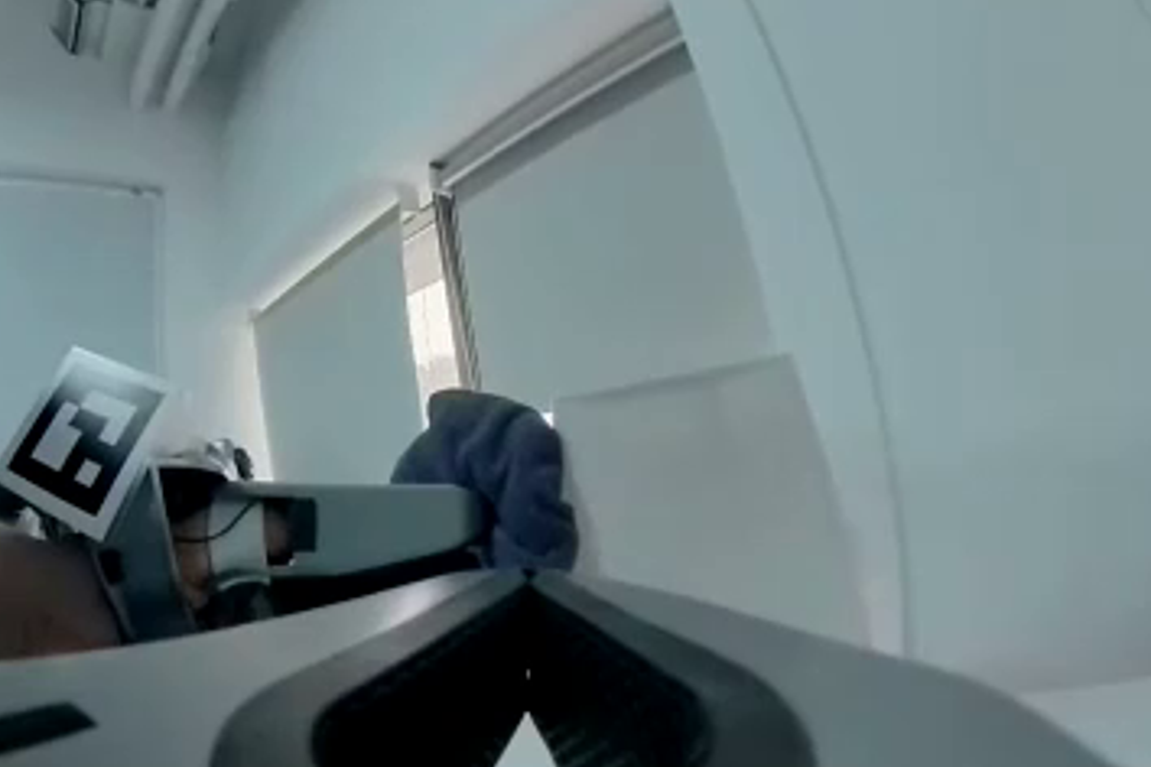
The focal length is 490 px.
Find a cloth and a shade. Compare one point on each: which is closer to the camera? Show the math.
Cloth: pixel (492, 463), depth ≈ 20.4 cm
Shade: pixel (619, 238), depth ≈ 87.6 cm
Comparison: 20.4 < 87.6
Closer to the camera: cloth
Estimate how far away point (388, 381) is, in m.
1.306
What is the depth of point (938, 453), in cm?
43.5
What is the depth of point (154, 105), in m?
1.817
